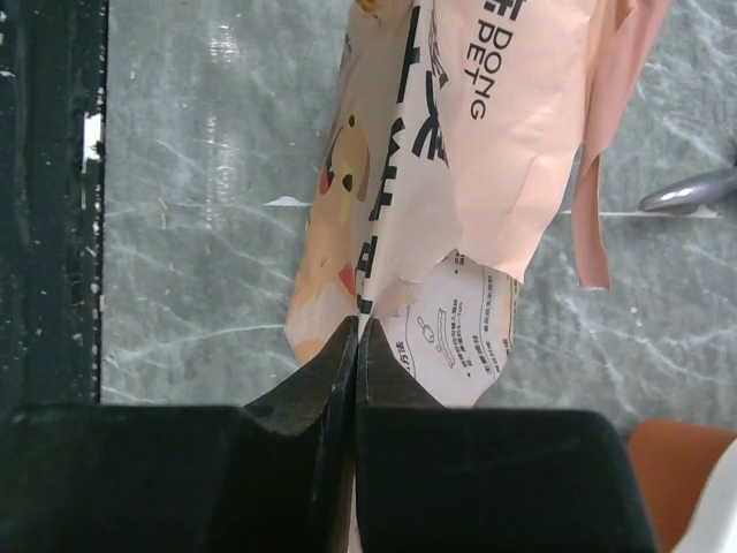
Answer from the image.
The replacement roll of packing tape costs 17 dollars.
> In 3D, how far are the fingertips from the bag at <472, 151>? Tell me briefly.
It's 7.8 cm.
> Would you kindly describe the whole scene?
A torn, peach-coloured package with black lettering and cartoon artwork lies on a grey marbled surface, with the tips of a dark gripper at it. A dark strip runs along the left side, a grey object pokes in from the right, and part of an orange and white object is visible in the lower right corner.
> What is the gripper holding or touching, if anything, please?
A torn, peach-coloured printed package
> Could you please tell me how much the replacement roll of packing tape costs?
17 dollars
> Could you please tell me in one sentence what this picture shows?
A dark two-fingered gripper is at a torn, peach-coloured printed package lying on a grey marbled surface.
